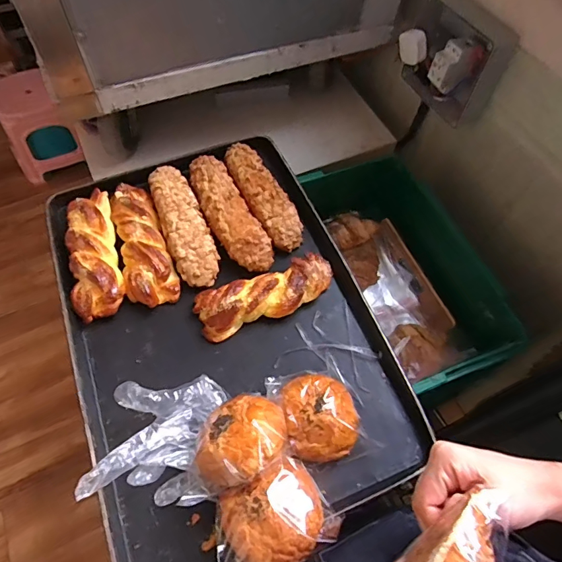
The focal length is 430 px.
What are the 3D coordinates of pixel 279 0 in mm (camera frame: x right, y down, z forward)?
(-2, -431, 659)

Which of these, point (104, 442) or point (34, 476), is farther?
point (34, 476)

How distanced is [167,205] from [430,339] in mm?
479

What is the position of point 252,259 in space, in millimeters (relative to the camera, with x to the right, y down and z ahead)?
(-42, -31, 636)

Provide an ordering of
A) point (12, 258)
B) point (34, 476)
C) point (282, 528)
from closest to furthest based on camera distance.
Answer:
point (282, 528), point (34, 476), point (12, 258)

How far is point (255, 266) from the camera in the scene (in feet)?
2.11

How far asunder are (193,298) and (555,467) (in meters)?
0.47

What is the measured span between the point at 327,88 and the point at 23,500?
1266mm

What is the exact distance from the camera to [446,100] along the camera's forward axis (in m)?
0.74

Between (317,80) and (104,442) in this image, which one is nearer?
(104,442)

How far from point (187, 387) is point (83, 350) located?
0.17 m

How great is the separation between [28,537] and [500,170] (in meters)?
1.37

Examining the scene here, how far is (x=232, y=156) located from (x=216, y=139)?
0.747 feet

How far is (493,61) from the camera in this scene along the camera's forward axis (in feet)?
2.16

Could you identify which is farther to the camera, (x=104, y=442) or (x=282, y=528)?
(x=104, y=442)

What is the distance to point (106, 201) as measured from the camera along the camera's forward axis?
0.69 m

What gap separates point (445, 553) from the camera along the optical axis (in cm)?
25.2

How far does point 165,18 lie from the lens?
1.997 feet

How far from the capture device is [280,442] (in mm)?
467

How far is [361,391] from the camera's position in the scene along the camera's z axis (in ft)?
1.92

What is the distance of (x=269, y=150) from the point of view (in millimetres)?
750

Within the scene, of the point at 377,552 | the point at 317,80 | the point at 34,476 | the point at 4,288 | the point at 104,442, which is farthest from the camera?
the point at 4,288

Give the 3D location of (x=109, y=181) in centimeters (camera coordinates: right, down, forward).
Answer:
(-28.6, -16.5, 71.7)
